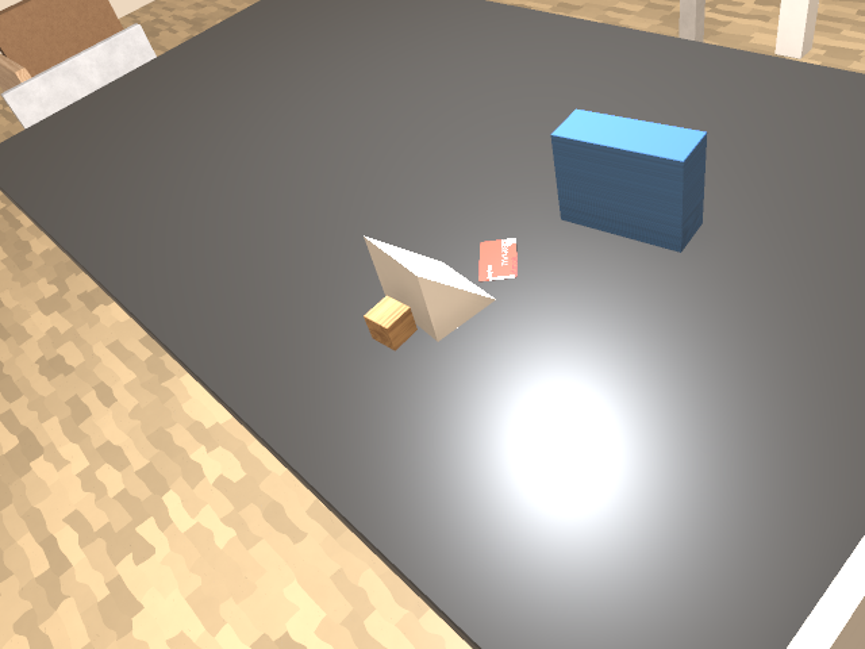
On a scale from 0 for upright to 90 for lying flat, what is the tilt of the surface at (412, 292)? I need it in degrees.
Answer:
0
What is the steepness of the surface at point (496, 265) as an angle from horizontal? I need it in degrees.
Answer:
0
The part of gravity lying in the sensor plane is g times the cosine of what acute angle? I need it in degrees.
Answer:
44
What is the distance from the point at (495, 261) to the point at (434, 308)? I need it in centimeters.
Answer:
16.4
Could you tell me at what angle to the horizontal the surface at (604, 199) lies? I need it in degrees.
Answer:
90
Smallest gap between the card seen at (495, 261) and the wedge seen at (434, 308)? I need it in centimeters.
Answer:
0.8
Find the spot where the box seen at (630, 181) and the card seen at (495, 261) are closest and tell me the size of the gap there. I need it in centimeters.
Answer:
7.3
